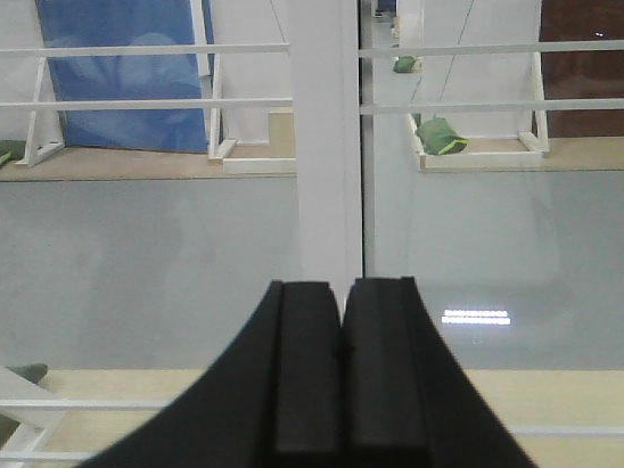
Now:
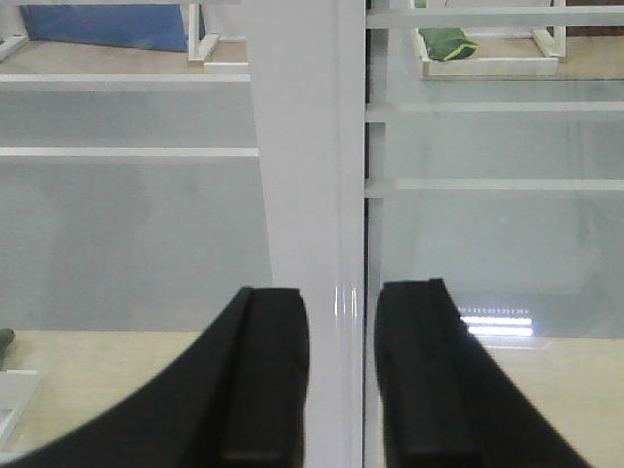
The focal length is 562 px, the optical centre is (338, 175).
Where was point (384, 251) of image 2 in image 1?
[376, 166]
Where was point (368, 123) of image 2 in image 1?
[362, 63]
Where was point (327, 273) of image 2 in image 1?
[335, 184]
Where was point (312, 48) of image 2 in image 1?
[325, 8]
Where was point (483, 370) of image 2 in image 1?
on the gripper
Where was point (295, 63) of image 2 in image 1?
[315, 19]
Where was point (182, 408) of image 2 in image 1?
on the gripper
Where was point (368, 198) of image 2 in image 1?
[363, 121]
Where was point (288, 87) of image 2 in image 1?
[310, 36]
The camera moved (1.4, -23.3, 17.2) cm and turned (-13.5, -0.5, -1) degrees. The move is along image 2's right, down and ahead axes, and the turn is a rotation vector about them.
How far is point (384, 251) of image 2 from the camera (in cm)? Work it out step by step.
In image 1: (376, 166)
Lens distortion: small
Without the rotation = (376, 166) rotated by (13.5, 0.5, 1) degrees = (384, 31)
Parallax in y = 31 − 251 = -220 px
Pixels from centre = 31 − 175 = -144 px
Depth = (focal length × move down − pixels from centre × move ahead) / parallax = (562 × (-23.3) − (-144) × 17.2) / (-220) = (-13094.6 − (-2476.8)) / (-220) = -10617.8 / (-220) = 48.3 cm
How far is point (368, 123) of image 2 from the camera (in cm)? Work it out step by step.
In image 1: (362, 63)
Lens distortion: small
Without the rotation = (362, 63) rotated by (13.5, 0.5, 1) degrees = (372, -84)
Parallax in y = -84 − 123 = -207 px
Pixels from centre = -84 − 175 = -259 px
Depth = (focal length × move down − pixels from centre × move ahead) / parallax = (562 × (-23.3) − (-259) × 17.2) / (-207) = (-13094.6 − (-4454.8)) / (-207) = -8639.8 / (-207) = 41.7 cm
